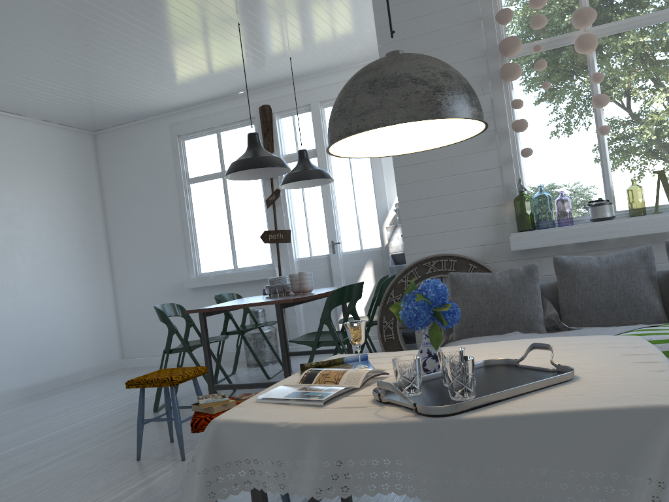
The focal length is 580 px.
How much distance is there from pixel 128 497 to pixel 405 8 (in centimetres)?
413

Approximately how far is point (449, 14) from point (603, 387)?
381 cm

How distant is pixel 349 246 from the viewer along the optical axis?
24.9 feet

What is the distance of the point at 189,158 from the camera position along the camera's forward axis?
8438 millimetres

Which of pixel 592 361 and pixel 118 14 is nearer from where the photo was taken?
pixel 592 361

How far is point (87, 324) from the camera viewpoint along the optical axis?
840cm

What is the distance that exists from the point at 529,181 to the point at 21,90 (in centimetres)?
586

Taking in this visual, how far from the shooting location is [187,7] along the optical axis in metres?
5.31

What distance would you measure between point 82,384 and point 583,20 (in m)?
7.20

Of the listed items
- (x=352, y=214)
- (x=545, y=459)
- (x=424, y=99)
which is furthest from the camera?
(x=352, y=214)

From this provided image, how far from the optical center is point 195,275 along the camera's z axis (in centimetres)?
841

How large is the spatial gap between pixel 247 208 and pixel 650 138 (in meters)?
5.25

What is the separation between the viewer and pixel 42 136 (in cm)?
804

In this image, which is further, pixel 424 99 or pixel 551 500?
pixel 424 99

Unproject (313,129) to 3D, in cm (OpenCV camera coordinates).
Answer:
(-28, -176, 772)

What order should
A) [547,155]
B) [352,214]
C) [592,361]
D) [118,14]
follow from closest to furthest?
[592,361] → [547,155] → [118,14] → [352,214]

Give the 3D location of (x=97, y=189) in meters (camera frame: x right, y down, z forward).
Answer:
(-3.64, -1.11, 8.89)

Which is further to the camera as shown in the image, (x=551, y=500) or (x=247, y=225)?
(x=247, y=225)

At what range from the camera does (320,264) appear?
305 inches

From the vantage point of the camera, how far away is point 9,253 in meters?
7.34

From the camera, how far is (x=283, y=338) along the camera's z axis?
16.0ft

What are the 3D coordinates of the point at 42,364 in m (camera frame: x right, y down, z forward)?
(-3.83, 1.35, 7.59)

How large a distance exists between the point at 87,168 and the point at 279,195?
328 cm
